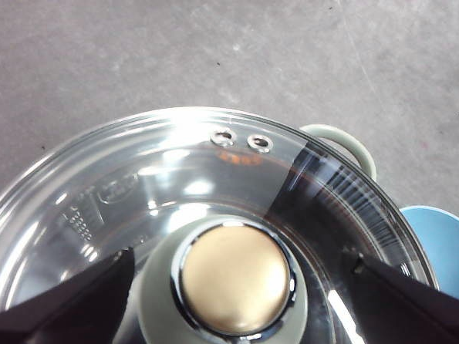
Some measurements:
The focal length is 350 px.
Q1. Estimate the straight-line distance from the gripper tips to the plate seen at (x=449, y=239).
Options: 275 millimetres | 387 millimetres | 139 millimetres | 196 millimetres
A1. 275 millimetres

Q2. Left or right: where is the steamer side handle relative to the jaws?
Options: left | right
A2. right

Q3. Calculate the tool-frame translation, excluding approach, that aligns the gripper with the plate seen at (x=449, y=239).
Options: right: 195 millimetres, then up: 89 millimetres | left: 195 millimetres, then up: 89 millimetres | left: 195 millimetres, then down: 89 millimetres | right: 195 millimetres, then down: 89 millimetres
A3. right: 195 millimetres, then down: 89 millimetres

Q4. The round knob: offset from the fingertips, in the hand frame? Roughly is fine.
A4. left: 2 millimetres, then down: 7 millimetres, then back: 7 millimetres

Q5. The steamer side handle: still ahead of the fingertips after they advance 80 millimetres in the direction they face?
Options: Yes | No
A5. Yes

